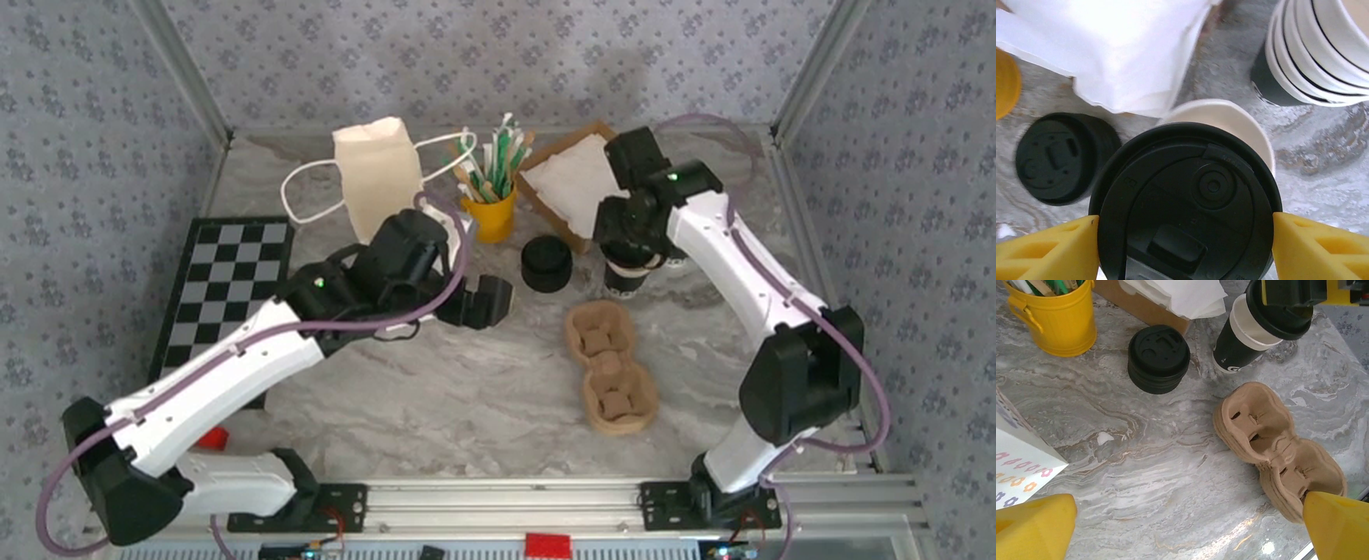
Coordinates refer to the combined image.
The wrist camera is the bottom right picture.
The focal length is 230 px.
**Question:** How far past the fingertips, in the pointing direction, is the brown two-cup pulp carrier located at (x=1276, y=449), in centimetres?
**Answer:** 19.9 centimetres

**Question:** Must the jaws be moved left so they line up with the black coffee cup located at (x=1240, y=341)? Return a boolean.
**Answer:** false

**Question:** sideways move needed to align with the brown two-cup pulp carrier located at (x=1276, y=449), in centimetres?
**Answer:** right: 12.1 centimetres

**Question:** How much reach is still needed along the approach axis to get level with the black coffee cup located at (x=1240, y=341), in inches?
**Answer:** 10.5 inches

